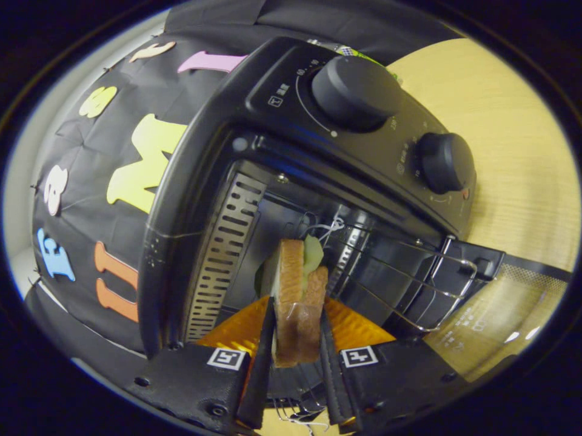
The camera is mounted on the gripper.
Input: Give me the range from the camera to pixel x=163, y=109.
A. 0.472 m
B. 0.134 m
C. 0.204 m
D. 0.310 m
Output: A
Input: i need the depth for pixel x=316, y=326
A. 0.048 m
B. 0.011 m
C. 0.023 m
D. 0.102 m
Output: D
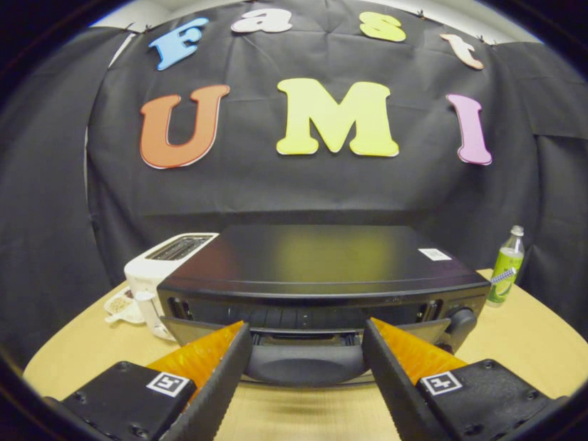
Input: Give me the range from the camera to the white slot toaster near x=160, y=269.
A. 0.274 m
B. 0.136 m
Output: A
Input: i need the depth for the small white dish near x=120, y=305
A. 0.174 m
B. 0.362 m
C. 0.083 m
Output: B
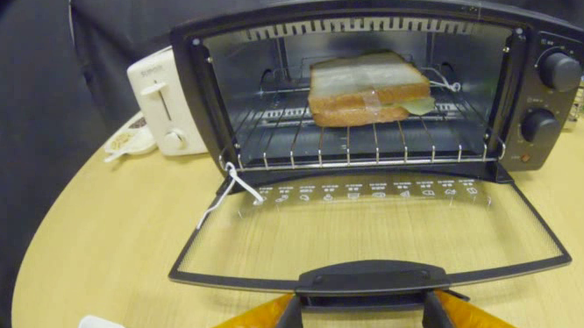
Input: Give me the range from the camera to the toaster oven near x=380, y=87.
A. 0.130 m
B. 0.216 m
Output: B
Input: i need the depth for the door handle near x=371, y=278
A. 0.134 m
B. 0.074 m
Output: A
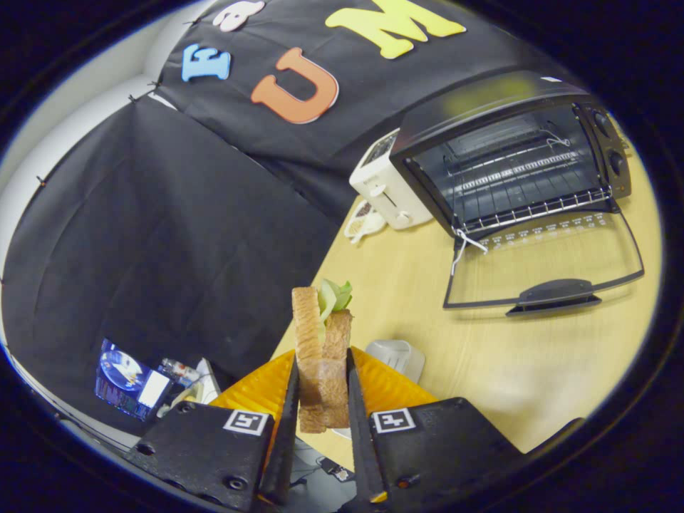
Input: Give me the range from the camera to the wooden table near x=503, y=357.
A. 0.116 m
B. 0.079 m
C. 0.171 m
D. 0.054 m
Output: C
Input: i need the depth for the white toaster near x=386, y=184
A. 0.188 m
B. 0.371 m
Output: B
